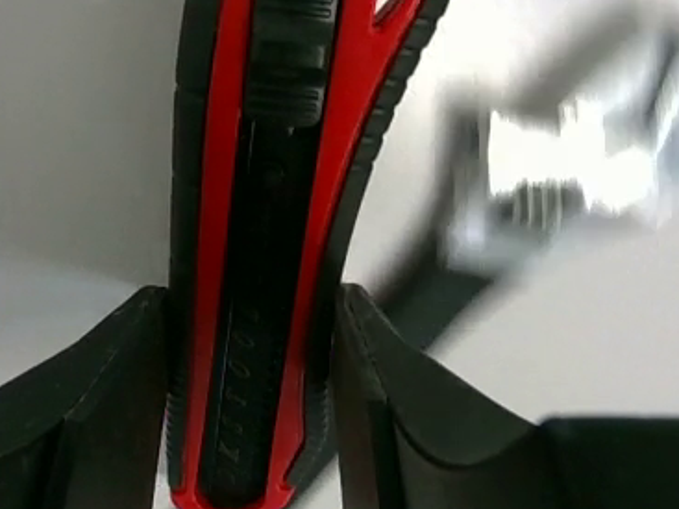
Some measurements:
From where the picture was taken, the point at (41, 73) is about 13 cm away.
The point at (243, 139) lies at a distance from the point at (41, 73) of about 4 cm.
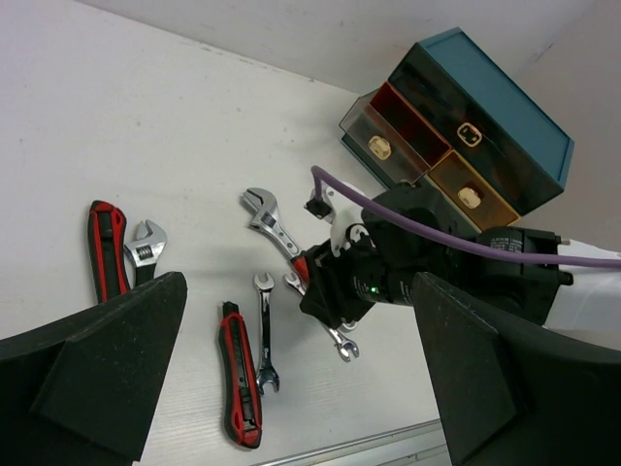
From where the picture was taken, the point at (271, 254) is about 53 cm away.
The point at (199, 316) lies at a distance from the point at (426, 111) of about 48 cm.
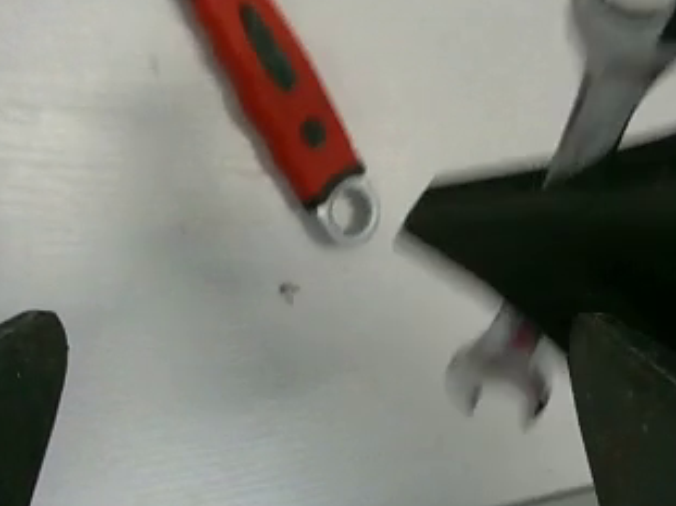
From where the picture was taken, the point at (285, 504) is about 37 cm away.
The point at (98, 352) lies at a distance from the point at (240, 172) of about 9 cm.
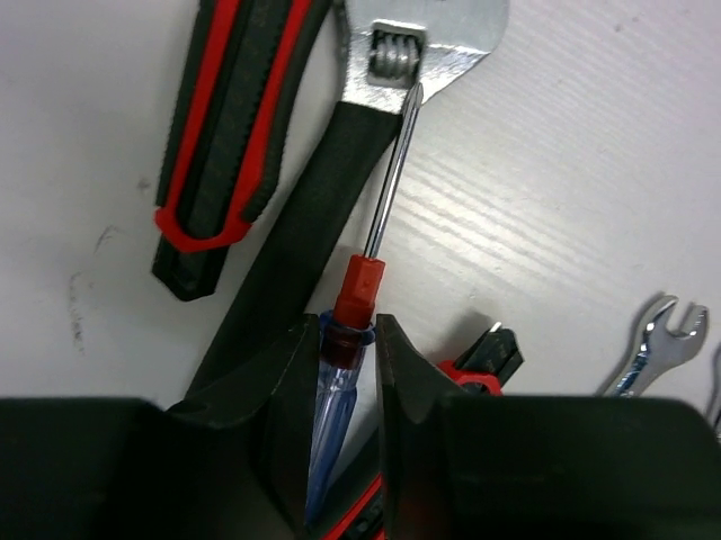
From where the picture was taken, the point at (67, 50) is about 12 cm away.
The point at (14, 316) lies at a distance from the point at (178, 116) of about 8 cm.
